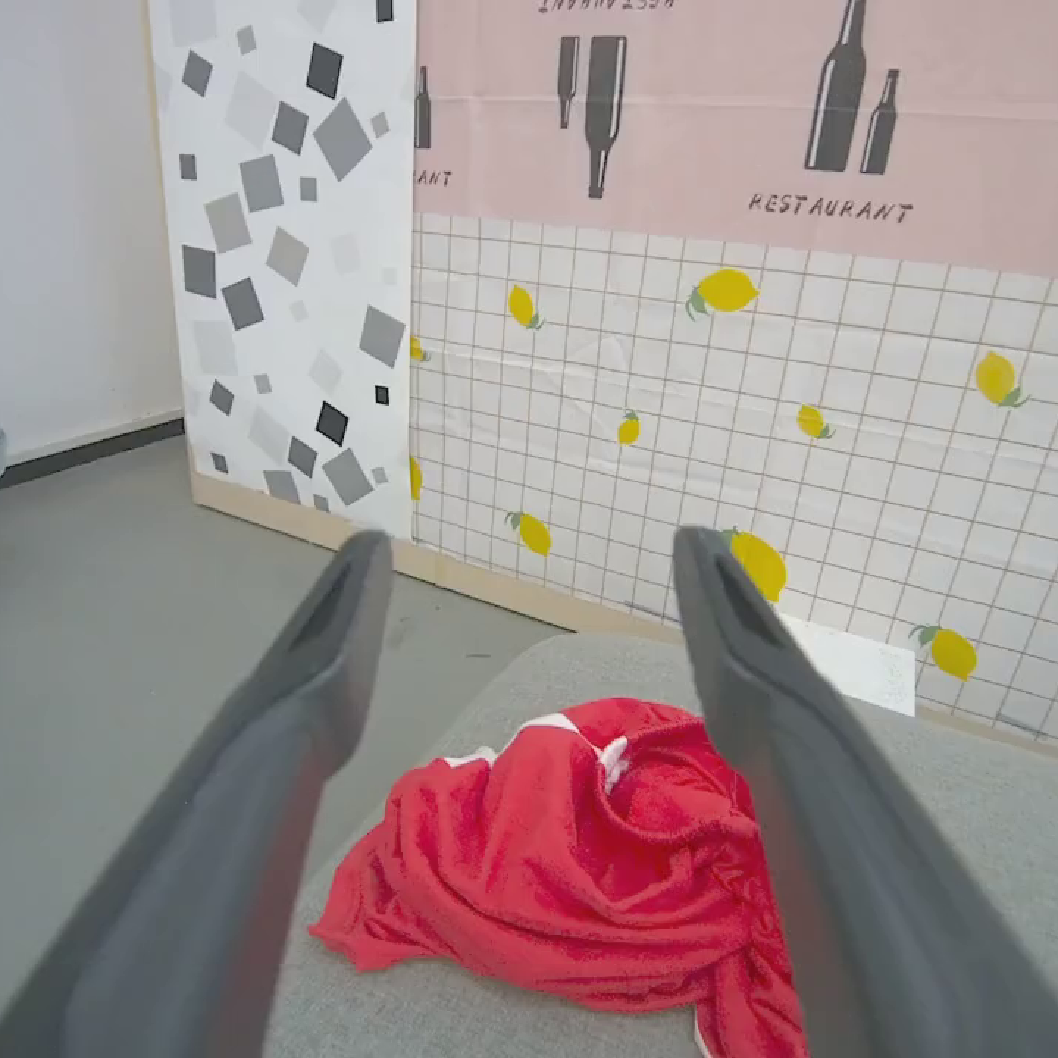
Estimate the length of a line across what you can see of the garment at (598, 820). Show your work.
Physical span ≈ 14.5 cm
Edges: (556, 994), (628, 700)
Span in the image = sqrt((628 - 556)^2 + (994 - 700)^2) = 303 px
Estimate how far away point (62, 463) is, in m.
1.668
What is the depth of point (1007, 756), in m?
0.432
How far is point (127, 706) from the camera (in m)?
0.990
